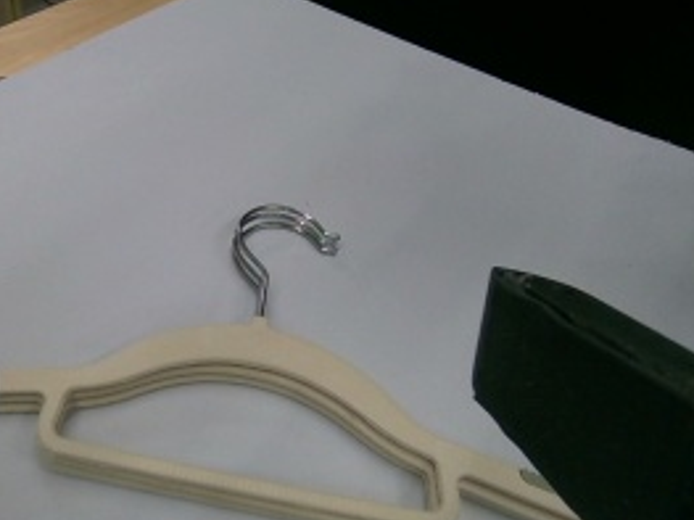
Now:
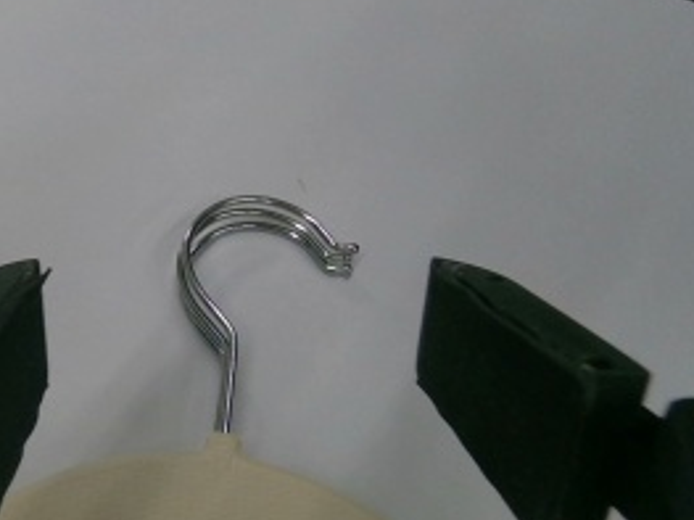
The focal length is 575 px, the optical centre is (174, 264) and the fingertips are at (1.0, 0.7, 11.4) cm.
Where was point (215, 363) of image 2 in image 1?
[253, 290]
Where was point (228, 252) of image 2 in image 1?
[262, 236]
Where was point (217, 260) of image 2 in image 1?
[256, 240]
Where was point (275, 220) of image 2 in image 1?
[289, 221]
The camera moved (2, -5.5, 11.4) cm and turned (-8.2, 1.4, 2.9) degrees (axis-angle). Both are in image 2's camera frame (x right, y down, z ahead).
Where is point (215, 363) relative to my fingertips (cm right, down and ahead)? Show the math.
In image 1: (253, 290)
Lens distortion: small
Corrected for the turn = (253, 290) rotated by (8.2, -1.4, -2.9) degrees = (238, 204)
Disparity in y = 204 − 363 = -159 px
Pixels from centre = 204 − 264 = -60 px
Depth = (focal length × move down − pixels from centre × move ahead) ÷ disparity = (575 × (-5.5) − (-60) × 11.4) ÷ (-159) = (-3162.5 − (-684)) ÷ (-159) = -2478.5 ÷ (-159) = 15.6 cm
Right of the camera = (x − centre x) × depth ÷ focal length = (215 − 174) × 15.6 ÷ 575 = 1.1 cm
Down from the camera = (y − centre y) × depth ÷ focal length = (363 − 264) × 15.6 ÷ 575 = 2.7 cm
From the fingertips = (right, down, depth) − fingertips = (1.1, 2.7, 15.6) − (1.0, 0.7, 11.4) = (0.1, 2.0, 4.2) cm
Between the fingers? no
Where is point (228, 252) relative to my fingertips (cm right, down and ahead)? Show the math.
In image 1: (262, 236)
Lens distortion: small
Corrected for the turn = (262, 236) rotated by (8.2, -1.4, -2.9) degrees = (245, 148)
Disparity in y = 148 − 252 = -104 px
Pixels from centre = 148 − 264 = -116 px
Depth = (focal length × move down − pixels from centre × move ahead) ÷ disparity = (575 × (-5.5) − (-116) × 11.4) ÷ (-104) = (-3162.5 − (-1322.4)) ÷ (-104) = -1840.1 ÷ (-104) = 17.7 cm
Right of the camera = (x − centre x) × depth ÷ focal length = (228 − 174) × 17.7 ÷ 575 = 1.7 cm
Down from the camera = (y − centre y) × depth ÷ focal length = (252 − 264) × 17.7 ÷ 575 = -0.4 cm
From the fingertips = (right, down, depth) − fingertips = (1.7, -0.4, 17.7) − (1.0, 0.7, 11.4) = (0.7, -1.1, 6.3) cm
Between the fingers? no
